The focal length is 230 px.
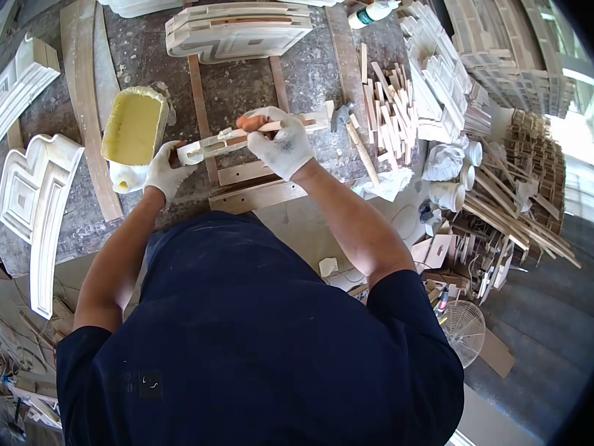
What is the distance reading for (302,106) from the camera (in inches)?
25.19

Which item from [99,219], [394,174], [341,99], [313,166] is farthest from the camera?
[394,174]

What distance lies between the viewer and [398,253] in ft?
1.095

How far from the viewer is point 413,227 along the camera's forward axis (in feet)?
7.681

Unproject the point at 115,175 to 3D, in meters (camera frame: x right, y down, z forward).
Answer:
(-0.415, -0.108, 0.399)

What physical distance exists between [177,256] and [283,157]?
20.9 centimetres

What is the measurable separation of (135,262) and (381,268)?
1.389 ft

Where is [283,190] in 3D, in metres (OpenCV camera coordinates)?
(-0.039, -0.092, 0.655)

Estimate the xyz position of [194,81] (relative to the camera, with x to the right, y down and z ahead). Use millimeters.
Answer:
(-257, -368, 467)

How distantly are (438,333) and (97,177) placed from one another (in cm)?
77.3

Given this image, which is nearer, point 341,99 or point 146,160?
point 146,160

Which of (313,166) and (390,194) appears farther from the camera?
(390,194)

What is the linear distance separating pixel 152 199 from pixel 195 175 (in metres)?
0.227

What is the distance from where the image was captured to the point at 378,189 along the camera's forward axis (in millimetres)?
1383

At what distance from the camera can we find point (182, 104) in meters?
0.484

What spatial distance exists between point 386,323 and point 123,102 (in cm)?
63.7

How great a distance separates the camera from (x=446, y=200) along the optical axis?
2030 millimetres

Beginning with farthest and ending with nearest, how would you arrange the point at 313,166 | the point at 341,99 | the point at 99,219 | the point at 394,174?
the point at 394,174
the point at 341,99
the point at 99,219
the point at 313,166

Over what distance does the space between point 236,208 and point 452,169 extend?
2270 mm

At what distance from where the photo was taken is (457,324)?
1.483 m

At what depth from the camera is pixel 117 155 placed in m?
0.419

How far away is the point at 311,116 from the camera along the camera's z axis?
452 millimetres
